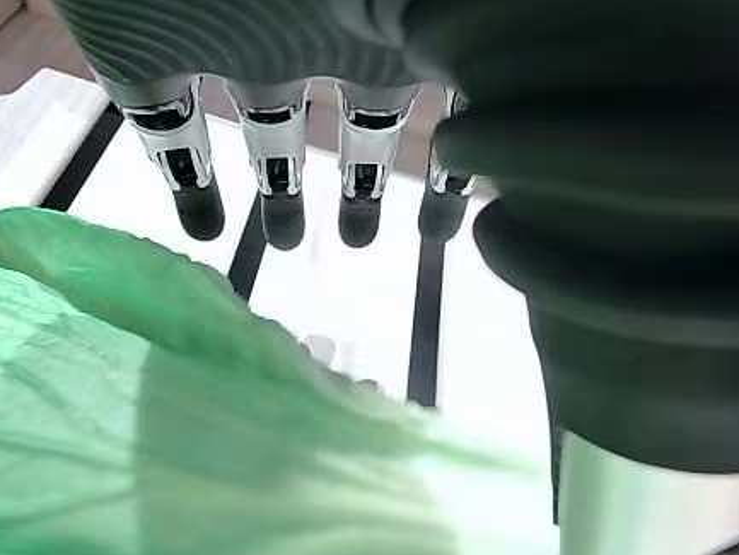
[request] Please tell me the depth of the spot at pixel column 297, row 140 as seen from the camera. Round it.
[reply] In camera coordinates, the spot at pixel column 297, row 140 has a depth of 15 centimeters.
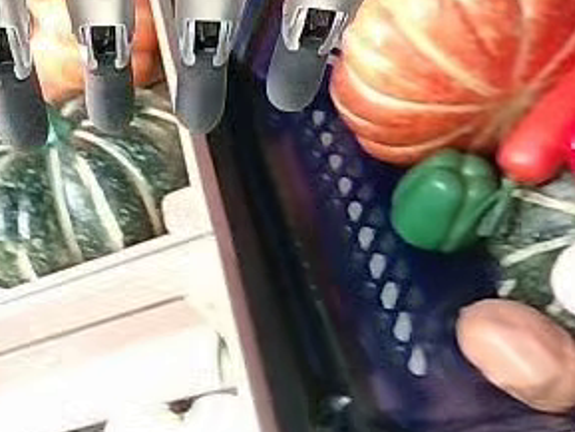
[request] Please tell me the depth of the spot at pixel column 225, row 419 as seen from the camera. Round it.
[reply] In camera coordinates, the spot at pixel column 225, row 419 has a depth of 47 centimeters.
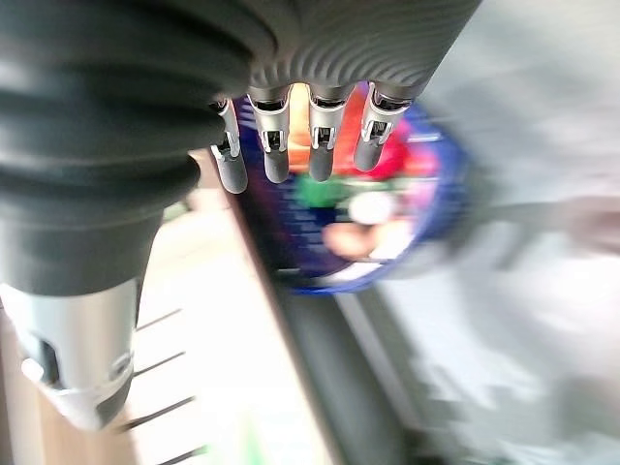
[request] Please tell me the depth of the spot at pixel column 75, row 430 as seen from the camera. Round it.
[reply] In camera coordinates, the spot at pixel column 75, row 430 has a depth of 49 centimeters.
